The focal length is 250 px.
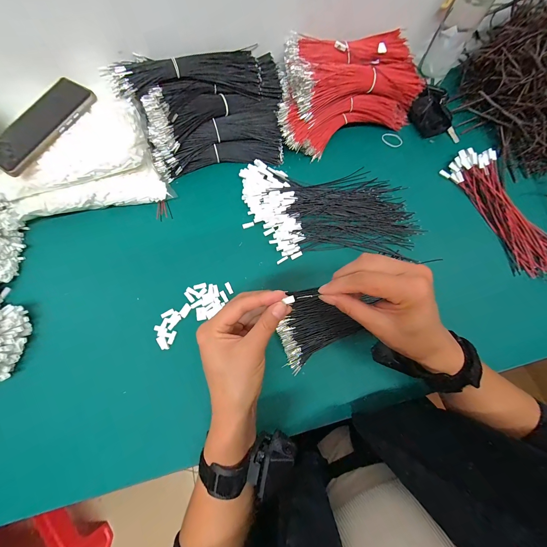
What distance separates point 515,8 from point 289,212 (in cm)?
52.1

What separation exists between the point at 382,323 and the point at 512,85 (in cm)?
53.5

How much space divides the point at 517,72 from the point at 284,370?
632mm

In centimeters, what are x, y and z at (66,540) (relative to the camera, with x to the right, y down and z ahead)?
(-65.5, 84.4, 79.9)

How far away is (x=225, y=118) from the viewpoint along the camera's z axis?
43.4 centimetres

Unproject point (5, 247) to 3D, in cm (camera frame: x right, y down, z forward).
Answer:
(-41.8, -4.0, 39.4)

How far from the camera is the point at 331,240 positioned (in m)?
0.428

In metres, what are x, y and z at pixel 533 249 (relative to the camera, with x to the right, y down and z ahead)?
(0.440, -0.040, 0.427)

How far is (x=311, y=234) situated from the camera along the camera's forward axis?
0.426 metres

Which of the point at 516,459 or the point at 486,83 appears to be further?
the point at 486,83

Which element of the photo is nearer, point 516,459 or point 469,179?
point 516,459

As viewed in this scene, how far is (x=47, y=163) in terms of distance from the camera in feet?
1.212

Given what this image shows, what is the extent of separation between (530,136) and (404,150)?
20.7 centimetres

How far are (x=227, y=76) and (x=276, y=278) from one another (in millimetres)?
347

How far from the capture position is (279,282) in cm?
42.2

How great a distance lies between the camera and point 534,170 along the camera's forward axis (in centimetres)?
47.3

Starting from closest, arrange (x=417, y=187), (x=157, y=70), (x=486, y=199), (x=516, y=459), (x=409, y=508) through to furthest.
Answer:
(x=409, y=508) → (x=516, y=459) → (x=157, y=70) → (x=486, y=199) → (x=417, y=187)

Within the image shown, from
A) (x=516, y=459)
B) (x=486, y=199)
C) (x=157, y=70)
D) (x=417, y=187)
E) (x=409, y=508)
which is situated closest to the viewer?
(x=409, y=508)

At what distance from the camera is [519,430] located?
26.5 centimetres

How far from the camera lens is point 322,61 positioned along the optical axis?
0.423 metres

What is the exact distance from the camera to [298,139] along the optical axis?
457 mm

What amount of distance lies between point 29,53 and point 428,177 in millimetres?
707

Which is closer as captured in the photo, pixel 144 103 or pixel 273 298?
pixel 273 298
